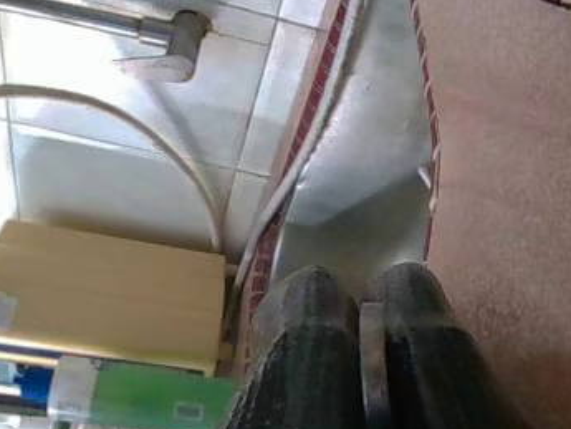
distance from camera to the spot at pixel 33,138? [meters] 0.710 meters
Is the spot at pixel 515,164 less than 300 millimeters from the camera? yes
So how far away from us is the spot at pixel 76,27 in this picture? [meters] 0.607 meters
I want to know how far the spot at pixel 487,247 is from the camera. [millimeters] 169 millimeters
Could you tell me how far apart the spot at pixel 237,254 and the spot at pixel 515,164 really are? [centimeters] 66.8 centimeters
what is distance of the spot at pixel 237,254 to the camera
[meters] 0.818 meters
